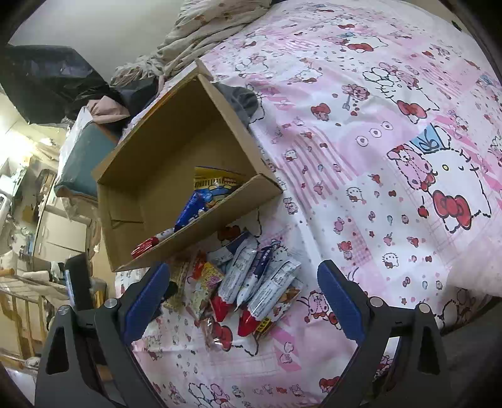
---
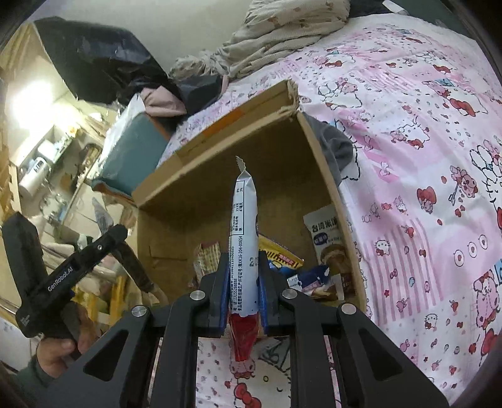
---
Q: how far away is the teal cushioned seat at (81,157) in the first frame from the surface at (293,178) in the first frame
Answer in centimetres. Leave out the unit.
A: 77.4
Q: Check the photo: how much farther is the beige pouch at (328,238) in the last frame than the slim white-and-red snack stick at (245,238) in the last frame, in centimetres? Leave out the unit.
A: 9.5
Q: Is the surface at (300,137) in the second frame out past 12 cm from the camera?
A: yes
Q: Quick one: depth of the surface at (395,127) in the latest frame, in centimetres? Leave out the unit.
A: 20.3
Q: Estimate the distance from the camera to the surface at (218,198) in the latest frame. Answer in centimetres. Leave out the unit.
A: 30.0
